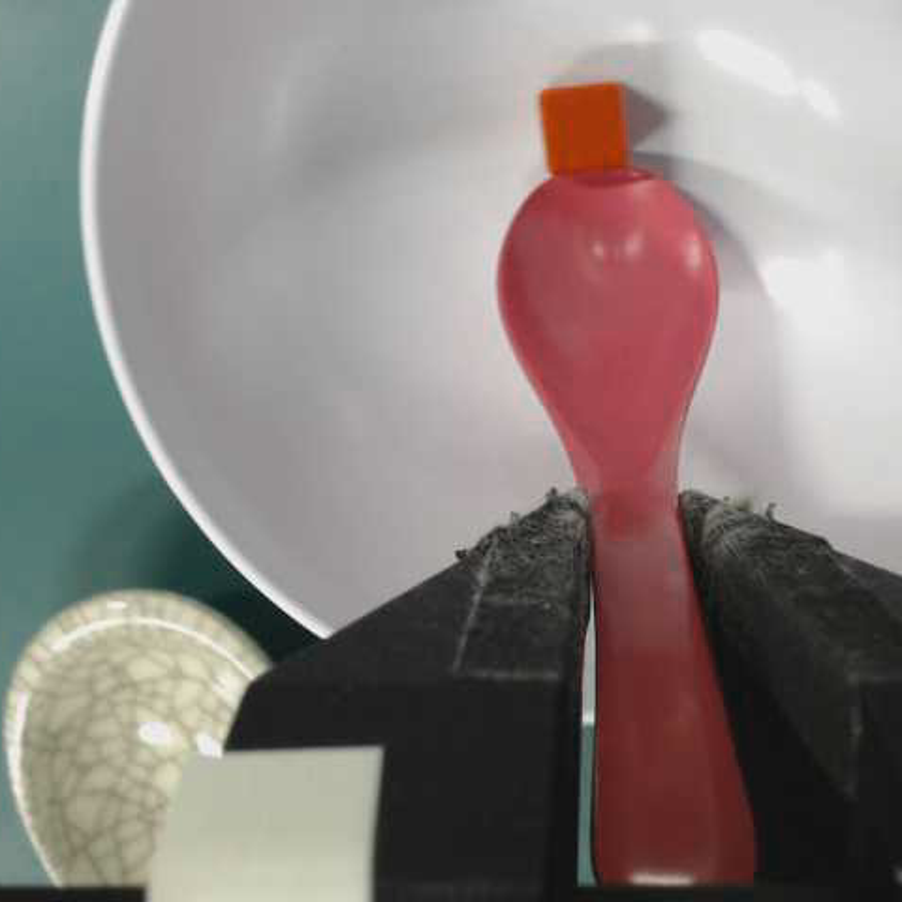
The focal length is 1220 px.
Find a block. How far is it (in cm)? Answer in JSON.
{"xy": [583, 126], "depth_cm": 20.2}
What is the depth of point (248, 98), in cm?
20.1
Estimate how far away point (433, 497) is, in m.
0.221
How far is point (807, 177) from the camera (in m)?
0.220
